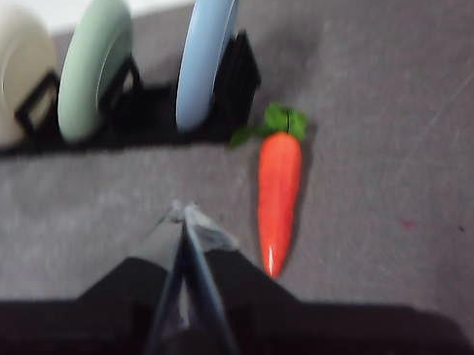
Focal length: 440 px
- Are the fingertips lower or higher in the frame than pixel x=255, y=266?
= higher
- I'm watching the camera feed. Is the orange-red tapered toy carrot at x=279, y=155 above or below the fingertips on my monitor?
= above
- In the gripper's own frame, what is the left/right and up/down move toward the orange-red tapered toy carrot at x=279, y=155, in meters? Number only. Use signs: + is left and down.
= (-0.089, 0.095)
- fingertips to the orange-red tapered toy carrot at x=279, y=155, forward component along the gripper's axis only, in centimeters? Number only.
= 25.7
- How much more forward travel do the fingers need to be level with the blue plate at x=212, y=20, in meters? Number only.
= 0.283
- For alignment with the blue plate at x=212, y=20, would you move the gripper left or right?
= right
